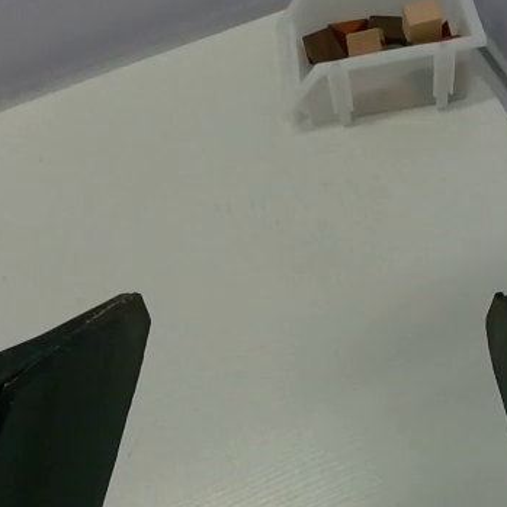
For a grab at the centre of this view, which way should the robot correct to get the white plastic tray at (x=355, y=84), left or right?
right
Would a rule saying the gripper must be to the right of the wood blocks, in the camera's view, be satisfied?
no
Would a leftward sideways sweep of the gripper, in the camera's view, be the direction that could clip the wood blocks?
no
